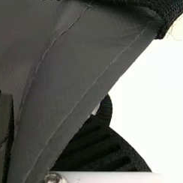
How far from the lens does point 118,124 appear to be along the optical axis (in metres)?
0.39

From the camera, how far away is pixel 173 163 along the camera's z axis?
17.37 inches

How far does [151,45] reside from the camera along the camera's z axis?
1.427ft

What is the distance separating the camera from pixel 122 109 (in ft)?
1.31

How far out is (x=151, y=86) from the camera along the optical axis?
1.400 feet

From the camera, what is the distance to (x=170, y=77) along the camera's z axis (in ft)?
1.47

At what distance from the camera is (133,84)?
411 millimetres

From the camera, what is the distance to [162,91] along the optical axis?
1.435 ft

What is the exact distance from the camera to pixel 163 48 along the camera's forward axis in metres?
0.44
